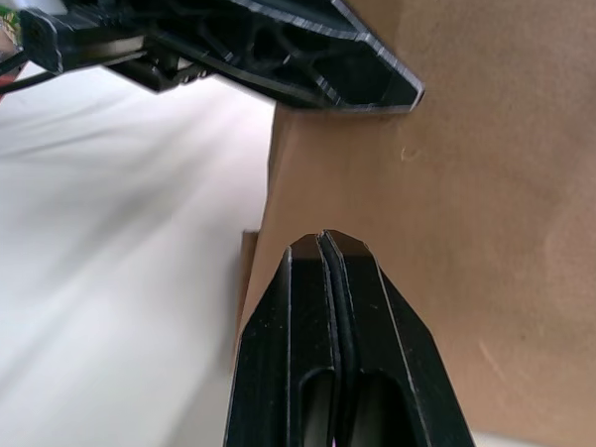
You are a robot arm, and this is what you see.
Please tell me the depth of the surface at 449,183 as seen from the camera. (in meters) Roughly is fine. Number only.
0.10
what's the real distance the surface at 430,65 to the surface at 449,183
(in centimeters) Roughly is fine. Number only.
3
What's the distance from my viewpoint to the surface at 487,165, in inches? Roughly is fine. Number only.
4
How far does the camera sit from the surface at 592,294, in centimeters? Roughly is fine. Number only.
11
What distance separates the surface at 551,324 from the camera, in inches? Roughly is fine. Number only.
4
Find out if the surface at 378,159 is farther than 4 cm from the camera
yes
